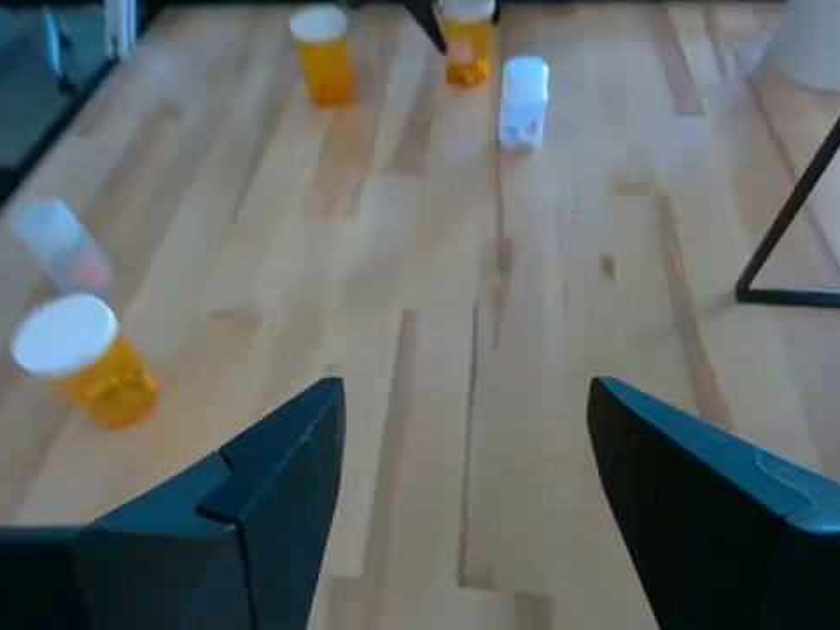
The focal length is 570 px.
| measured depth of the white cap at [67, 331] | 0.271 metres |
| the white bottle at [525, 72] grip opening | 0.033 metres |
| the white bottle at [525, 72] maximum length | 0.065 metres |
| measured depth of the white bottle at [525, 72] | 0.397 metres |
